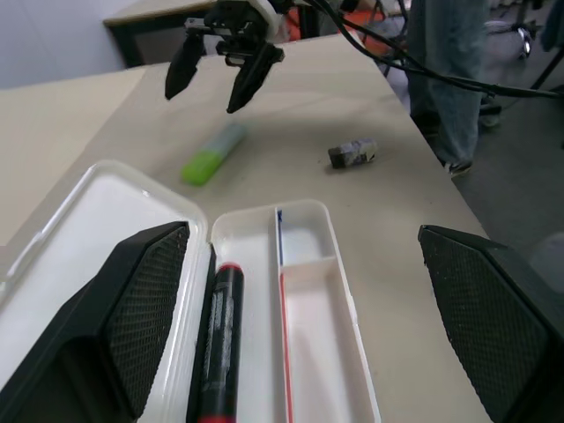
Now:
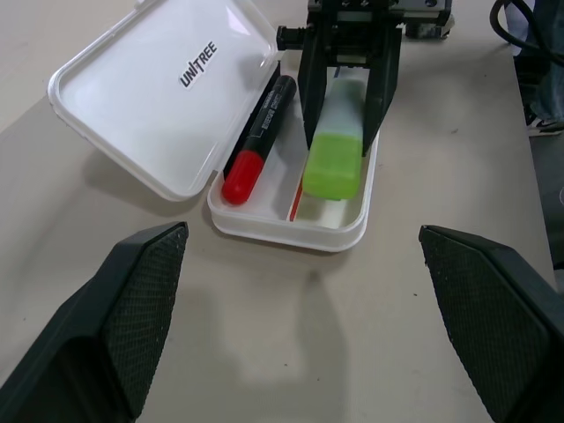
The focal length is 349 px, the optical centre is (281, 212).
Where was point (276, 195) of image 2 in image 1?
out of view
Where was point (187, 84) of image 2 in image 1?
hidden
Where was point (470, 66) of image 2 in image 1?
[410, 188]
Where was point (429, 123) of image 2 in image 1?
[404, 277]
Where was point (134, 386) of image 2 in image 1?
on the gripper
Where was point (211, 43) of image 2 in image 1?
hidden
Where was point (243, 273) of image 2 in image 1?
out of view
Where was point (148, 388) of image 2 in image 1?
on the gripper
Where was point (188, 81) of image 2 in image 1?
hidden
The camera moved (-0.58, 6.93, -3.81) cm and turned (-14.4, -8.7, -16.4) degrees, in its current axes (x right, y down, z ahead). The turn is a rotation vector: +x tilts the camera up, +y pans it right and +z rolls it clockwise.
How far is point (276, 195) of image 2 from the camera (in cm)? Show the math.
Same point in image 1: out of view, so can't triangulate
Estimated depth ≈ 20.5 cm
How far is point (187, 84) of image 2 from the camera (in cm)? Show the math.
Same point in image 1: hidden, so can't triangulate
Estimated depth ≈ 20.6 cm
